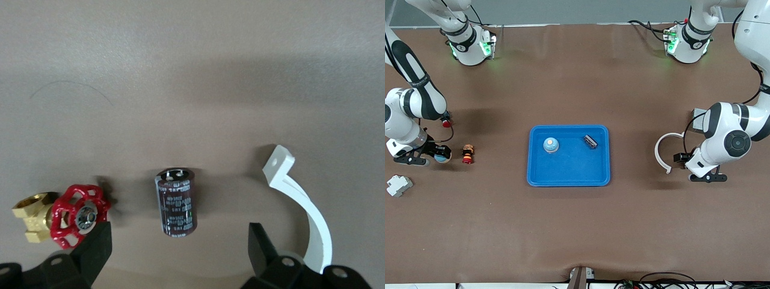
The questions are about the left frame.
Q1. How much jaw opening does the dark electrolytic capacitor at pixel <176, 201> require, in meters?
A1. About 0.027 m.

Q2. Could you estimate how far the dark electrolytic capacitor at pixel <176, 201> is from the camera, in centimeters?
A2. I'd say 16.8 cm.

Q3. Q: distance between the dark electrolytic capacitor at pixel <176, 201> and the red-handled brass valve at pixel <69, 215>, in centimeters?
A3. I'd say 7.6 cm.

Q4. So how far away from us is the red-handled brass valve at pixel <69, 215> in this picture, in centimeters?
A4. I'd say 16.3 cm.

